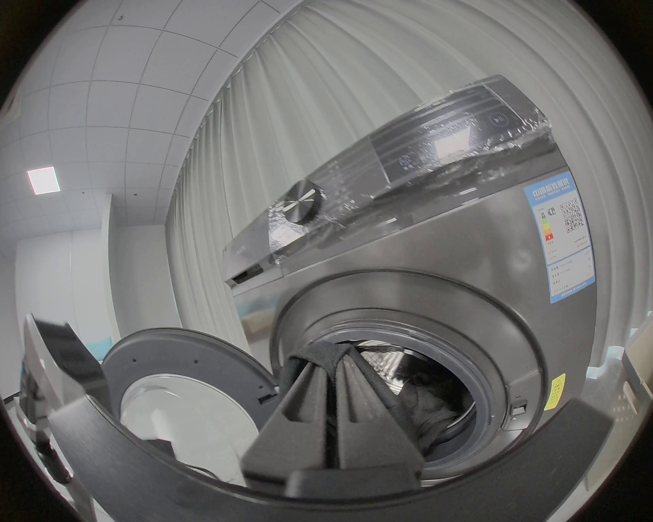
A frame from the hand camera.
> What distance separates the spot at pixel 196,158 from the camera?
Depth: 62.6 in.
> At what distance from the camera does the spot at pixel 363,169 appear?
It's about 7.0 in away.
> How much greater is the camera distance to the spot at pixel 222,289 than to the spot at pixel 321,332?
About 41.7 in further away.
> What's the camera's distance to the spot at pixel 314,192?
I'd estimate 7.9 in.
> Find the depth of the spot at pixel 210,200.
Approximately 51.0 in.
